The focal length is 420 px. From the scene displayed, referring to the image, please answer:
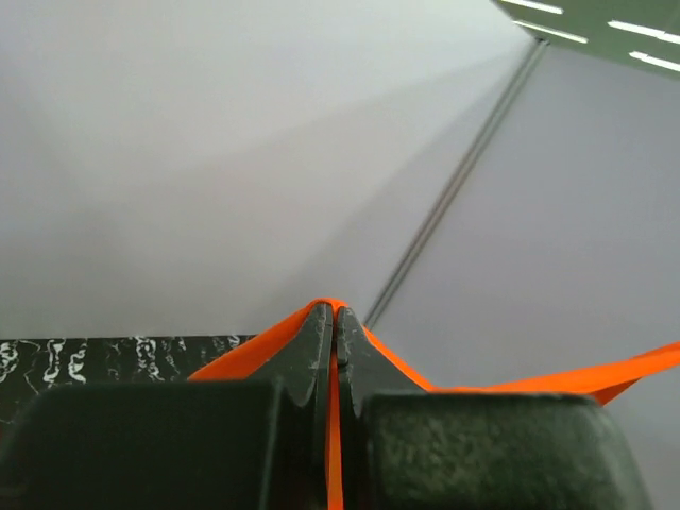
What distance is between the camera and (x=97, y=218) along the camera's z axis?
713 mm

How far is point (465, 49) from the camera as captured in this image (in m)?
0.89

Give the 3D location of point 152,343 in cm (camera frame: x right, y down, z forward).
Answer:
(-42.1, 18.9, 91.6)

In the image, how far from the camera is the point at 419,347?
1.16m

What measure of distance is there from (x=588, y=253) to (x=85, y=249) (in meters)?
0.99

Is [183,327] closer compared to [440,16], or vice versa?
[440,16]

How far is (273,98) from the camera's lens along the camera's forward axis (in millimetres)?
742

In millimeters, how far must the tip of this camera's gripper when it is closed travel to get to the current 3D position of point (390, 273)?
1099

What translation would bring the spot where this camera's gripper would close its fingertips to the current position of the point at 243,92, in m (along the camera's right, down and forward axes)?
(-0.166, -0.305, 0.560)

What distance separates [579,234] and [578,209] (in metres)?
0.05

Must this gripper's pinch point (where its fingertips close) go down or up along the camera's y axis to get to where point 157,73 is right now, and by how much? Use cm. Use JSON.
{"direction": "up", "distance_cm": 30.2}

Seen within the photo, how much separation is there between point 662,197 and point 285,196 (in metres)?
0.74

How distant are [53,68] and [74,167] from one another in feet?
0.48

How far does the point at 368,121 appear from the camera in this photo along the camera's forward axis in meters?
0.88

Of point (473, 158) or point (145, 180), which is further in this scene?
point (473, 158)

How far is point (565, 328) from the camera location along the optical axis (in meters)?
0.88

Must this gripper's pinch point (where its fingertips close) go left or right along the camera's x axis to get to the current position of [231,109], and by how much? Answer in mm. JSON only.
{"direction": "left", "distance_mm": 190}

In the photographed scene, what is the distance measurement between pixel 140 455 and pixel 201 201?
813 millimetres

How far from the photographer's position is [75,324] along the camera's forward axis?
822mm

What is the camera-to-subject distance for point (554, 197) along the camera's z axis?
0.93m

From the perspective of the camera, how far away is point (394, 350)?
122.6 cm

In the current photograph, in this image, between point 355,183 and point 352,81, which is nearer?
point 352,81

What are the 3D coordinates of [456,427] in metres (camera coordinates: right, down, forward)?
(0.009, 0.013, 0.031)

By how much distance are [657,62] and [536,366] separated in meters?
0.66

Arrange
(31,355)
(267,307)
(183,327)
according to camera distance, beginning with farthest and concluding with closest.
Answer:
(267,307) > (183,327) > (31,355)

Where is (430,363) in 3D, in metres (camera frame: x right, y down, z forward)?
(0.243, 0.286, 1.127)

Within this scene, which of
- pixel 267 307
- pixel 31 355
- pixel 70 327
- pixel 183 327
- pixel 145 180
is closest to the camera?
pixel 145 180
